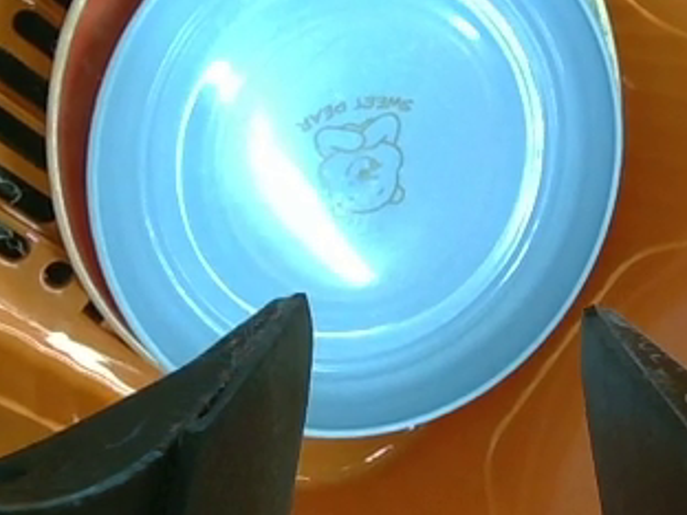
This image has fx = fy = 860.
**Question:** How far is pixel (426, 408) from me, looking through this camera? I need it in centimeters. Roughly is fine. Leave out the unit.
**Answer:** 34

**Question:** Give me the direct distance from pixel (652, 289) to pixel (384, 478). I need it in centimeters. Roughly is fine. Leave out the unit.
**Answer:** 14

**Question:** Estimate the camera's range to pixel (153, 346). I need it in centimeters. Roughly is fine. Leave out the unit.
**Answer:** 29

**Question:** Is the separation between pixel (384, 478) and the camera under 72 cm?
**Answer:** Yep.

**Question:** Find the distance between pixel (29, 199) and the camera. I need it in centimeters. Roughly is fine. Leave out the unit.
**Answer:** 31

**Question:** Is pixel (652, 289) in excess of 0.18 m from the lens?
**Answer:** Yep.

